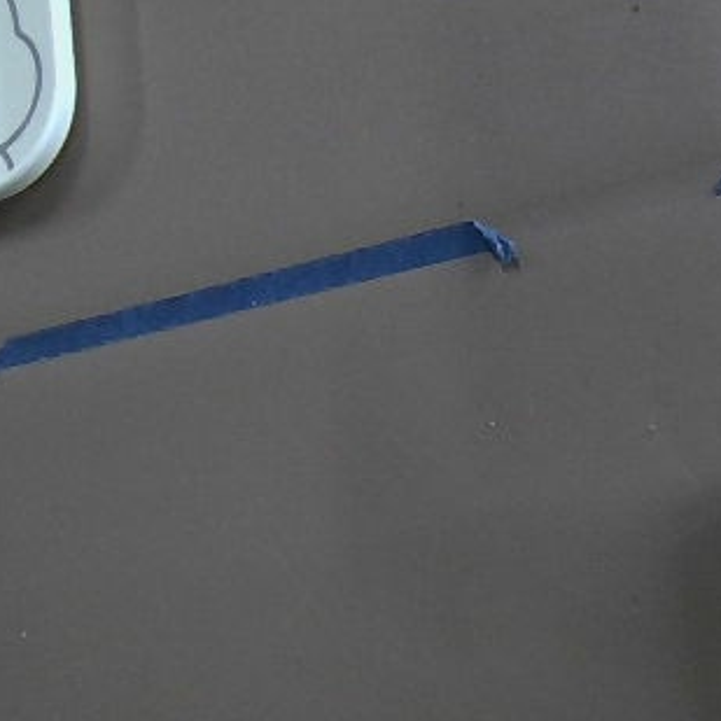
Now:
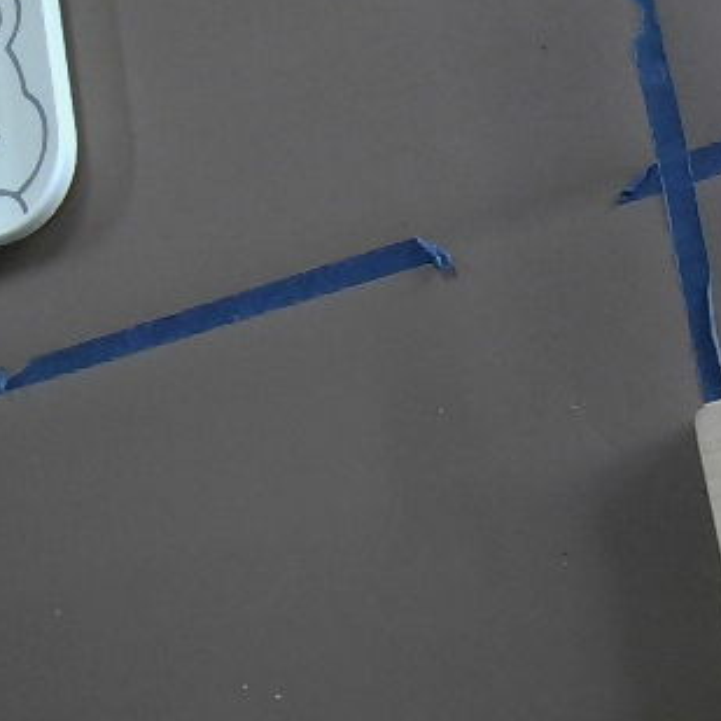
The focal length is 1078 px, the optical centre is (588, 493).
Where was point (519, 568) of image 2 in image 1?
[578, 612]
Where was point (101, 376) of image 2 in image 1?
[90, 363]
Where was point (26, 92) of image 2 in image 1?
[19, 31]
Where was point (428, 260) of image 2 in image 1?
[486, 247]
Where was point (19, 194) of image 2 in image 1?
[5, 148]
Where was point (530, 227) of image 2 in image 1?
[611, 215]
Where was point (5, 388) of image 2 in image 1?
out of view
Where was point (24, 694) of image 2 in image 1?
out of view
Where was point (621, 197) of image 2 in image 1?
out of view
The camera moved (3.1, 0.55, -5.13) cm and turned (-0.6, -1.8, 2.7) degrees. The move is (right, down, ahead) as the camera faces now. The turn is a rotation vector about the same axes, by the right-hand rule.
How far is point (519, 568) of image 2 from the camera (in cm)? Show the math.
Match in image 1: (578, 612)
Lens distortion: small
Corrected for the turn = (578, 612) rotated by (0.6, 1.8, -2.7) degrees = (617, 600)
Shift in x = 617 - 519 = 98 px
Pixels from centre = 617 - 588 = 29 px
Depth = (focal length · move right - pixels from centre · move ahead) / shift = (1078 · 3.1 - 29 · (-5.13)) / 98 = (3341.8 - (-148.77)) / 98 = 3490.57 / 98 = 35.6 cm
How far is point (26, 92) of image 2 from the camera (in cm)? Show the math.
Match in image 1: (19, 31)
Lens distortion: small
Corrected for the turn = (19, 31) rotated by (0.6, 1.8, -2.7) degrees = (38, 51)
Shift in y = 51 - 92 = -41 px
Pixels from centre = 51 - 493 = -442 px
Depth = (focal length · move down - pixels from centre · move ahead) / shift = (1078 · 0.55 - (-442) · (-5.13)) / (-41) = (592.9 - 2267.46) / (-41) = -1674.56 / (-41) = 40.8 cm
